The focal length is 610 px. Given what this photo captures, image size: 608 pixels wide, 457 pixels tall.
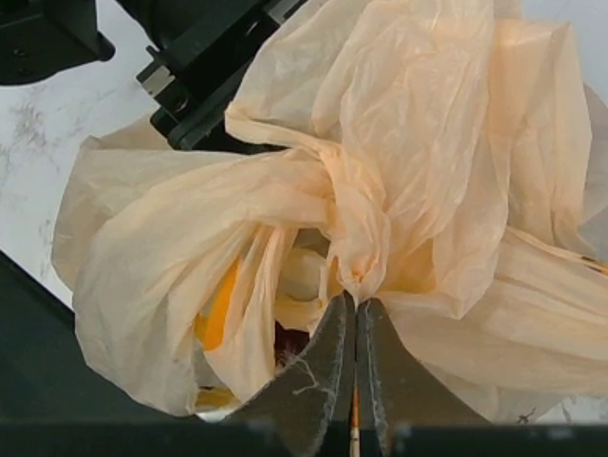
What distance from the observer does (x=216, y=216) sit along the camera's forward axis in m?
0.16

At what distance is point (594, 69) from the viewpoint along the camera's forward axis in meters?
0.39

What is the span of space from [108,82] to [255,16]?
28.4cm

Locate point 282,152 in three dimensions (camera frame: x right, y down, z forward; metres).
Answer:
(-0.005, -0.020, 0.164)

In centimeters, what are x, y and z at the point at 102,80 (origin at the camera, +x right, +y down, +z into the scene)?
(-14.2, -10.5, 44.8)

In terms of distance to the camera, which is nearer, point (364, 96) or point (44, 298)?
point (364, 96)

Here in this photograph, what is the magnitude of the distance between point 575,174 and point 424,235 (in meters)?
0.04

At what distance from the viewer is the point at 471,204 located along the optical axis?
14.4cm

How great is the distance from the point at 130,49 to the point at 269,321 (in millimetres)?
352

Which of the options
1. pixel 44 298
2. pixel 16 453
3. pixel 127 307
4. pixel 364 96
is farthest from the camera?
pixel 44 298

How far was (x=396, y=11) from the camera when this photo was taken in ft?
0.49

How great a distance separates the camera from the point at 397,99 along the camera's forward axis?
145 millimetres

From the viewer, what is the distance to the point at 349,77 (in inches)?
5.90

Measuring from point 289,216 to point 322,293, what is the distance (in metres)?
0.02

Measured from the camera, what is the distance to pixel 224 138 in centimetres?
19.9

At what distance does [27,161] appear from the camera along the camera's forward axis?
44.1cm

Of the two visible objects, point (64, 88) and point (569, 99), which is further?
point (64, 88)

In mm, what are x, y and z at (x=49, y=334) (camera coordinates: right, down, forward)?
(-159, 66, 399)

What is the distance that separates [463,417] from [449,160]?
76 mm

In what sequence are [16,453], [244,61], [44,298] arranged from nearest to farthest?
[16,453], [244,61], [44,298]

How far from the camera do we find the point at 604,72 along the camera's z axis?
0.39 meters

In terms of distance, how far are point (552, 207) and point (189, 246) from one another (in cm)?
9.4

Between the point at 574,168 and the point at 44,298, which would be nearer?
the point at 574,168
